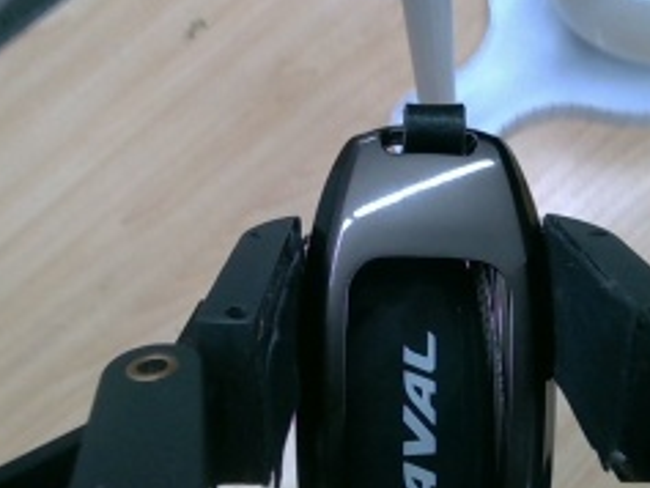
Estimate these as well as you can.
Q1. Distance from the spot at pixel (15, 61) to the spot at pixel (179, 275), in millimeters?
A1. 216 mm

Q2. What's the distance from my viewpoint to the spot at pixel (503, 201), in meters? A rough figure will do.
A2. 0.10 m

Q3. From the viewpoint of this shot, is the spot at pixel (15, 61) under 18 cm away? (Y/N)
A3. N

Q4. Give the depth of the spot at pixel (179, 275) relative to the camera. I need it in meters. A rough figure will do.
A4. 0.36 m

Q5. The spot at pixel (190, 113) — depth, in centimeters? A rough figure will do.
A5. 39 cm

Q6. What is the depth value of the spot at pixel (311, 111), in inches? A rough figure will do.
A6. 15 in

